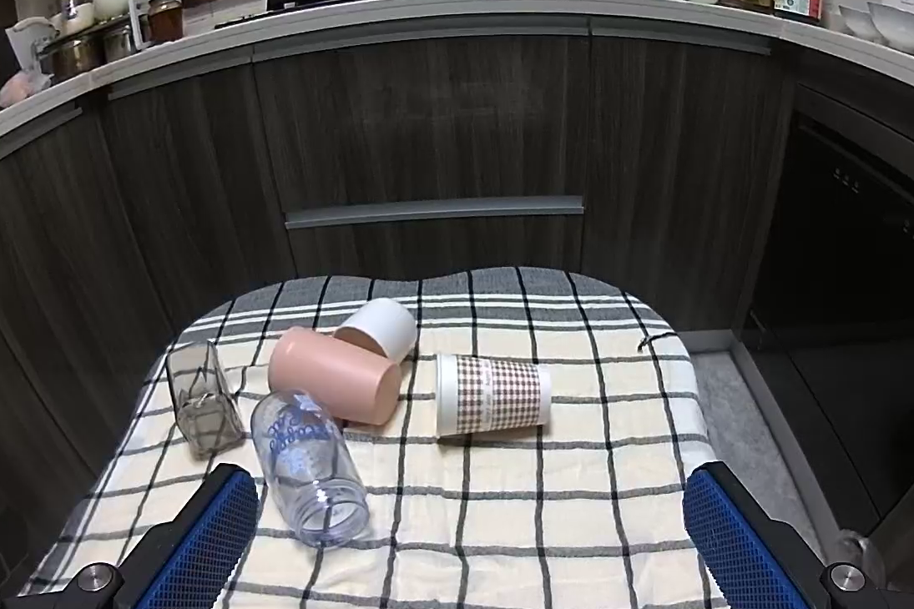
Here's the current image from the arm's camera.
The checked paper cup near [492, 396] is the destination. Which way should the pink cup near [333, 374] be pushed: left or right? right
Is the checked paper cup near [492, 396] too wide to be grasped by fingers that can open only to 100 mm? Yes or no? no
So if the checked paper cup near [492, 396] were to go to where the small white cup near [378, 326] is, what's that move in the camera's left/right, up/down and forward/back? left by 103 mm, then up by 55 mm, then forward by 65 mm
